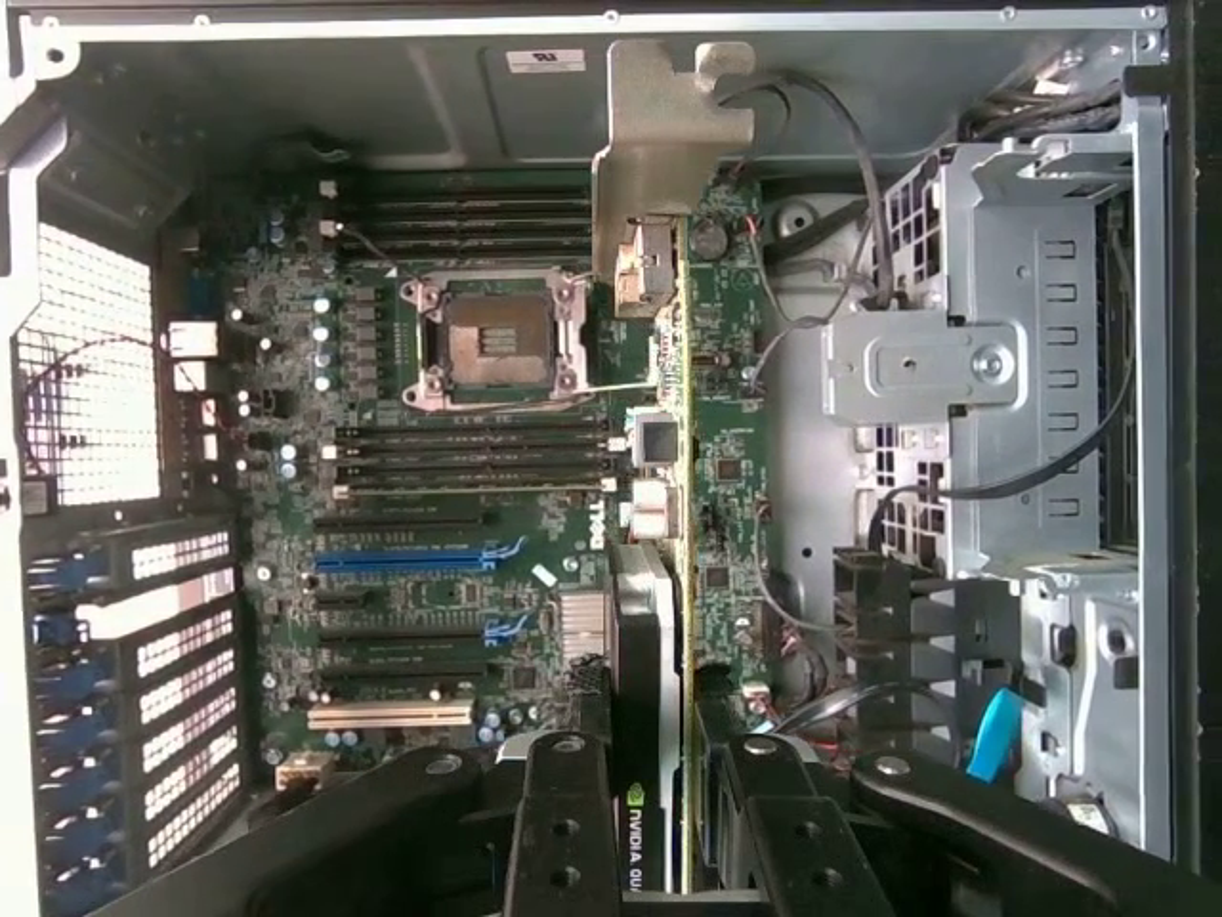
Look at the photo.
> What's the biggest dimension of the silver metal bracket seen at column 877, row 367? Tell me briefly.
Around 8.7 centimetres long.
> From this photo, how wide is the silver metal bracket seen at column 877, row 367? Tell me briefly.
About 4.9 centimetres.
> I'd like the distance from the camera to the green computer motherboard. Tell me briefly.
40.4 centimetres.
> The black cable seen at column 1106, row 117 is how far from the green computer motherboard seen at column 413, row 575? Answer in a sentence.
I get 37.6 centimetres.
